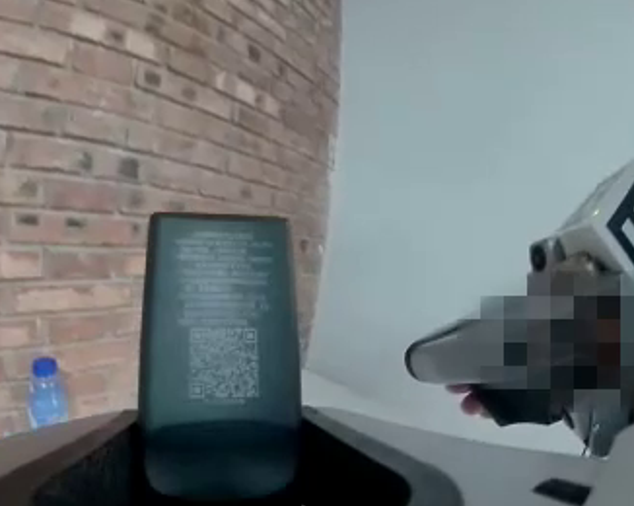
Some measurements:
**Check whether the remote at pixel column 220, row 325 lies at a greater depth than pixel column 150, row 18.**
No.

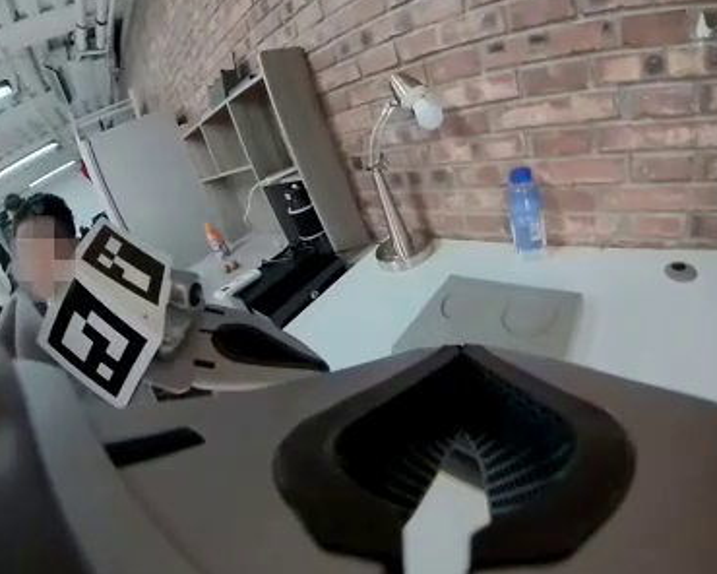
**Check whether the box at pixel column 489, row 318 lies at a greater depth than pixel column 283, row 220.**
No.

